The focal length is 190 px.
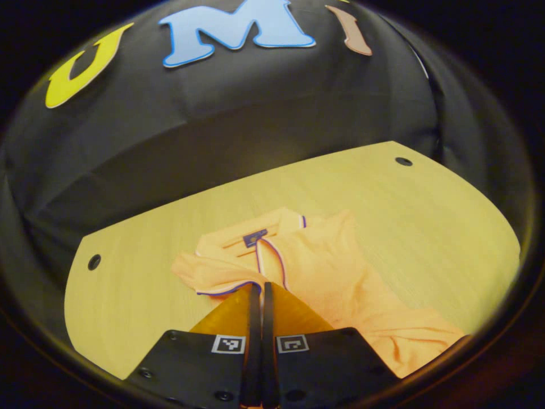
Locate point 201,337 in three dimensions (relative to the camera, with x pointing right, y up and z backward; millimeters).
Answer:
(-32, -71, -58)

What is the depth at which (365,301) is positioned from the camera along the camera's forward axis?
6.33 inches

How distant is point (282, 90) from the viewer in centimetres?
34.0

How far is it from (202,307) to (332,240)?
203 mm

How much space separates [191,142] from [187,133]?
27 mm

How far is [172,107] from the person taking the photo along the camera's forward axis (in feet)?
0.979

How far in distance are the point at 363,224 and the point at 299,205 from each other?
121 millimetres

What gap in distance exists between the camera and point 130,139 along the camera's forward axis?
0.298 meters

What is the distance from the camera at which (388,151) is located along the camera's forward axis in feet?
1.460

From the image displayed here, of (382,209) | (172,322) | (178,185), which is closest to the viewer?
(172,322)

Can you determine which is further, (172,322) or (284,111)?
(284,111)

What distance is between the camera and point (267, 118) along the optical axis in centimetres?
37.3

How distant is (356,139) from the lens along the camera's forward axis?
0.460 m

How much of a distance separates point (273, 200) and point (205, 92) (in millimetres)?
304

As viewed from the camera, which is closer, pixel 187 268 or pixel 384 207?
pixel 187 268

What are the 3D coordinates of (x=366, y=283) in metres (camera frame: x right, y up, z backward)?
(0.116, -0.107, -0.180)

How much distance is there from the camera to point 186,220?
1.105ft

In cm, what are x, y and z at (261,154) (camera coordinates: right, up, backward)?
(-2.4, 13.5, -42.0)

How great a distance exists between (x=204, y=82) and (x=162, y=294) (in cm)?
46.1

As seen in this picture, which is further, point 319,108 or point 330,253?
point 319,108

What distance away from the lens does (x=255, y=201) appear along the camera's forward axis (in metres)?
0.355

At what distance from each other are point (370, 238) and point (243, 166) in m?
0.326

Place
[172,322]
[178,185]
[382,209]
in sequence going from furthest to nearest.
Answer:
[178,185]
[382,209]
[172,322]
